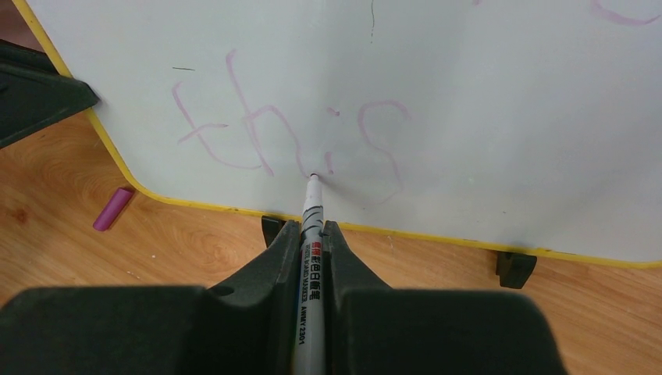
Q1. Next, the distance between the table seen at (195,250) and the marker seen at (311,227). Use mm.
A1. 174

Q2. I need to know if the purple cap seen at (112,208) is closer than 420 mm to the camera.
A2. yep

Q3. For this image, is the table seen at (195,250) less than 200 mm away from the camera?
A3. nope

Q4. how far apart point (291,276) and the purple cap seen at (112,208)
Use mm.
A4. 251

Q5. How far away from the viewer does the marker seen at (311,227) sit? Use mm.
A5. 132

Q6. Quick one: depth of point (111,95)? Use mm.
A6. 183

